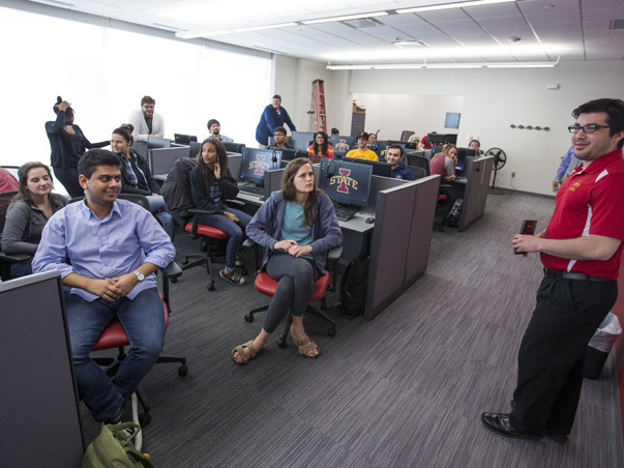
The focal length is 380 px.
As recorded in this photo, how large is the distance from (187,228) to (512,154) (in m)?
8.00

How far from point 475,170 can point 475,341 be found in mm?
3170

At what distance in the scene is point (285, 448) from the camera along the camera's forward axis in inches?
67.5

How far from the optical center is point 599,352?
7.44 ft

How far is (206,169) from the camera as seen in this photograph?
3.19 metres

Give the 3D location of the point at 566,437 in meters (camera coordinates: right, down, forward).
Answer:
(1.24, 0.99, 1.87)

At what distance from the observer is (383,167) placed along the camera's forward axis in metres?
3.25

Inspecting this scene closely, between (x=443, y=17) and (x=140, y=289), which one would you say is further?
(x=443, y=17)

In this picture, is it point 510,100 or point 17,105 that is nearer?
point 17,105

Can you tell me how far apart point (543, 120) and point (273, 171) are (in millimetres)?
7465

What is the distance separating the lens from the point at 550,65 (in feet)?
23.4

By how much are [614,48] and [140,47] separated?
306 inches

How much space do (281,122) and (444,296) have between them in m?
4.63

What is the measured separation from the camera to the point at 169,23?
20.1 ft

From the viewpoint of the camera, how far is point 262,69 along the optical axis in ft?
30.0

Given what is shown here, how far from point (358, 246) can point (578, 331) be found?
2.19 m

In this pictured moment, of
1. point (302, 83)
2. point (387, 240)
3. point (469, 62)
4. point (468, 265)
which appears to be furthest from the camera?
point (302, 83)

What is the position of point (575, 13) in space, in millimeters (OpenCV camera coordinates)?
(2890, -2409, 4193)

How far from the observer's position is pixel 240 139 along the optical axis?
360 inches

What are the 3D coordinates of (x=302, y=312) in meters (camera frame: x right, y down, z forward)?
(-0.06, 0.48, 2.31)

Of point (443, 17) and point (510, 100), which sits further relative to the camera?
point (510, 100)

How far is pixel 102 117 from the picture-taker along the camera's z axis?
6365 mm

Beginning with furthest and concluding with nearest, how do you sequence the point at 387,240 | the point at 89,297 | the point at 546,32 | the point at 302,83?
the point at 302,83
the point at 546,32
the point at 387,240
the point at 89,297
